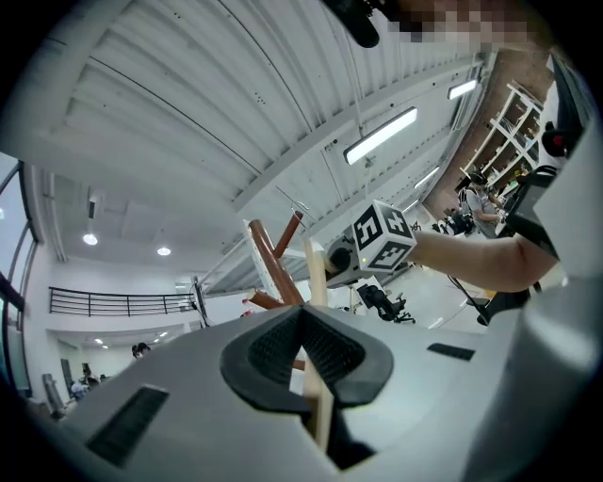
Estimate the distance between the camera and pixel [394, 250].
A. 173 mm B. 277 mm
A
hey which is further back, pixel [268, 130] or pixel [319, 182]
A. pixel [319, 182] B. pixel [268, 130]
A
Range to pixel [246, 111]?
A. 892 mm B. 109 mm C. 220 mm D. 442 mm
A
Tell me whether pixel [410, 153] is closer to the camera than pixel [297, 262].
A. No B. Yes
A
How far is pixel [297, 262] located from pixel [268, 130]?
A. 1258 mm B. 806 mm C. 330 mm D. 516 mm
A
What depth would a depth sensor at the camera report for pixel [272, 132]?
A. 1168 mm B. 2215 mm C. 4202 mm
A
Can you estimate how far pixel [246, 111] is from pixel [272, 132]?
A. 328 mm B. 1255 mm C. 2455 mm D. 642 mm
A
